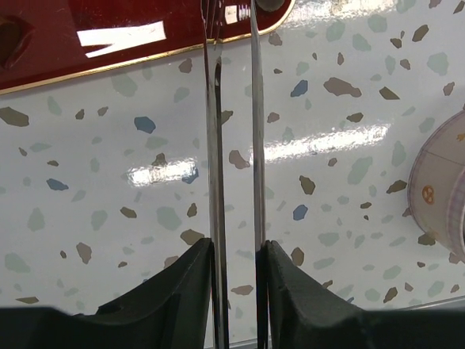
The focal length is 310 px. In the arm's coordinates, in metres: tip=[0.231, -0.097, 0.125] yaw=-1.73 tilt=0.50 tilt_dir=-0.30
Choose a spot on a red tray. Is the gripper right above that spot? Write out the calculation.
Red tray: at (73, 39)
Where the gripper would land: (232, 176)
Gap right in the picture ~ -0.106 m
Gap up in the picture ~ 0.099 m
Picture right, in the arm's axes = (cos(yaw), sin(yaw)) = (cos(-1.73), sin(-1.73)) = (-0.159, -0.987)
Picture up, in the arm's axes = (-sin(yaw), cos(yaw)) = (0.987, -0.159)
Move = gap right * picture right + gap up * picture up = -0.106 * (-0.159, -0.987) + 0.099 * (0.987, -0.159) = (0.115, 0.089) m
Goal = tip + move = (0.231, -0.097) + (0.115, 0.089) = (0.346, -0.008) m
Distance to move = sqrt(0.115**2 + 0.089**2) = 0.145 m
Lined up (within 0.02 m)? 0.145 >= 0.02, so no
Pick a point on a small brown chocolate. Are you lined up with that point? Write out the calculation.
Small brown chocolate: at (11, 27)
Where the gripper would land: (232, 176)
Gap right in the picture ~ -0.142 m
Gap up in the picture ~ 0.105 m
Picture right, in the arm's axes = (cos(yaw), sin(yaw)) = (cos(-1.73), sin(-1.73)) = (-0.159, -0.987)
Picture up, in the arm's axes = (-sin(yaw), cos(yaw)) = (0.987, -0.159)
Move = gap right * picture right + gap up * picture up = -0.142 * (-0.159, -0.987) + 0.105 * (0.987, -0.159) = (0.126, 0.123) m
Goal = tip + move = (0.231, -0.097) + (0.126, 0.123) = (0.357, 0.026) m
Distance to move = sqrt(0.126**2 + 0.123**2) = 0.176 m
Lined up (within 0.02 m)? 0.176 >= 0.02, so no
